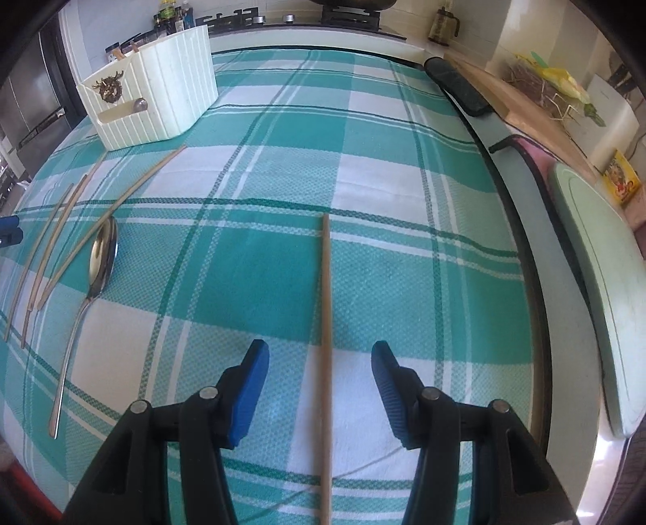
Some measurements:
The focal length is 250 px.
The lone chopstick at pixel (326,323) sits 14.2 centimetres from the camera.
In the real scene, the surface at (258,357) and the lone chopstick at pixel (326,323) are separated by 5.1 centimetres, point to point.
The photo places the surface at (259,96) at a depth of 26.5 centimetres.
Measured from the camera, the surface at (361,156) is 20.9 centimetres away.
